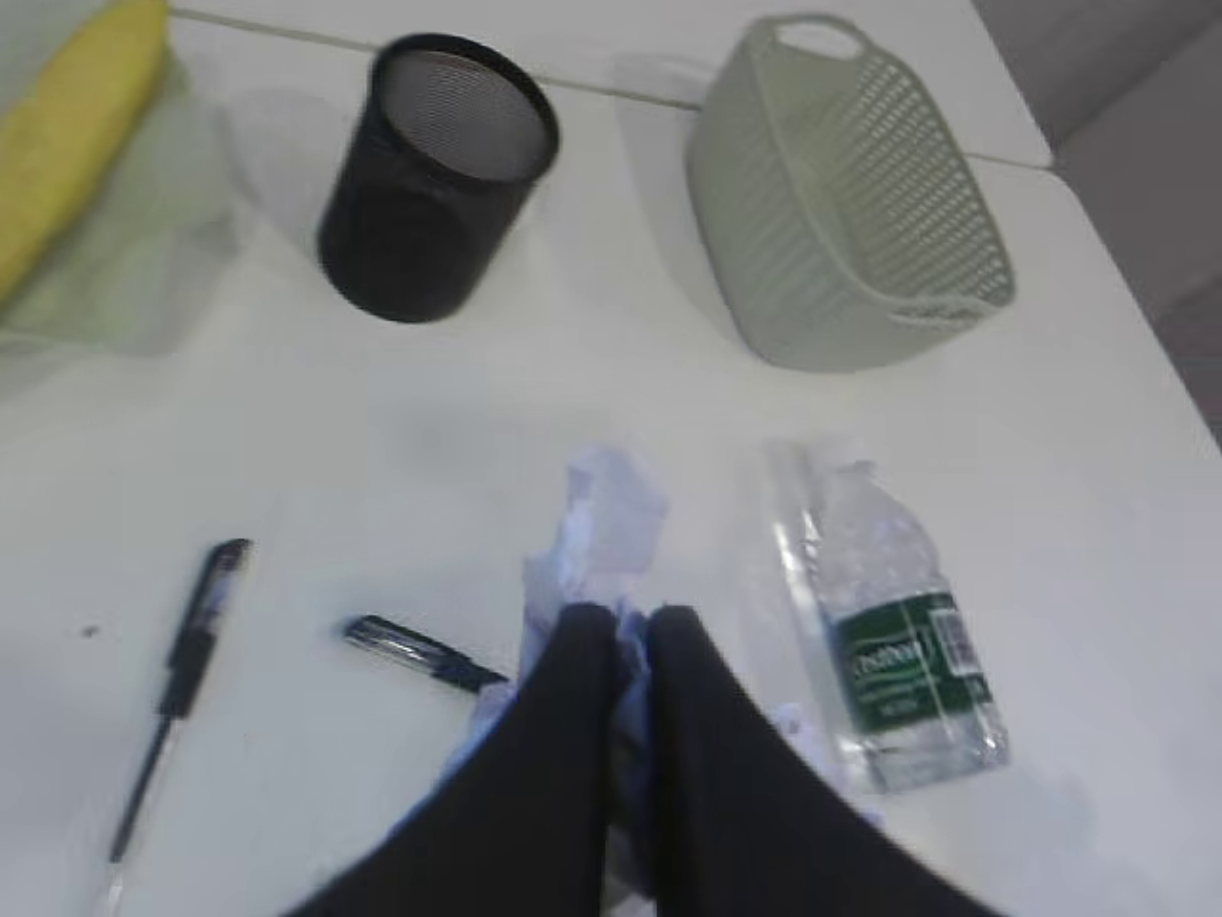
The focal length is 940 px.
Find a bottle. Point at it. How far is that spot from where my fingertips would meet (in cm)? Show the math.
Where the fingertips would meet: at (630, 674), depth ≈ 12.0 cm
Bottle: at (919, 696), depth ≈ 43.9 cm
Ahead = object depth - fingertip depth = 43.9 - 12.0 = 31.9 cm
Right of the fingertips ≈ 14.0 cm
Down from the fingertips ≈ 9.3 cm
Total distance = √(ahead² + right² + down²) = √(31.9² + 14.0² + 9.3²) = 36.1 cm
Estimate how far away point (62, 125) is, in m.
0.357
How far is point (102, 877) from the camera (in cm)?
29.6
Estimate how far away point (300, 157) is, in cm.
46.5
